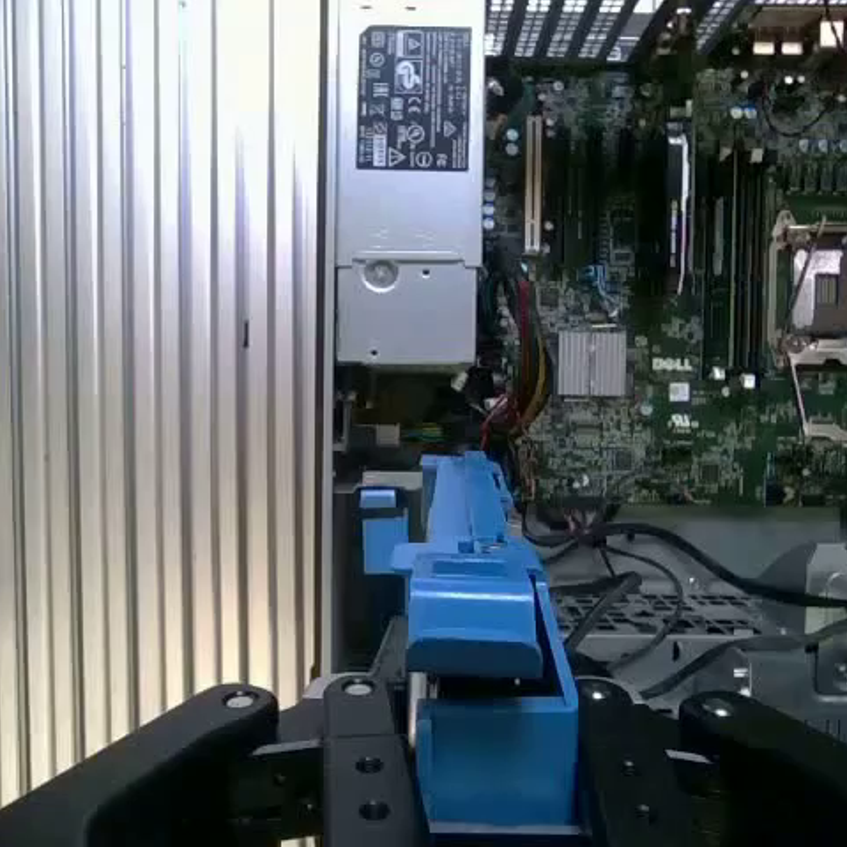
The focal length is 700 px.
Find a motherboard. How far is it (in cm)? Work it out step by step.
Pixel: (771, 359)
Endpoints: (724, 505), (729, 70)
Size in the image = √((729 − 724)² + (505 − 70)²) = 435 px
Actual size ≈ 28.2 cm
Distance = focal length × actual size / size in the image = 700 × 28.2 / 435 = 45.4 cm
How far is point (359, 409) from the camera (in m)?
0.361
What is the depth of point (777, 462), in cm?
46.3
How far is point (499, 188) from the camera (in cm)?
44.9
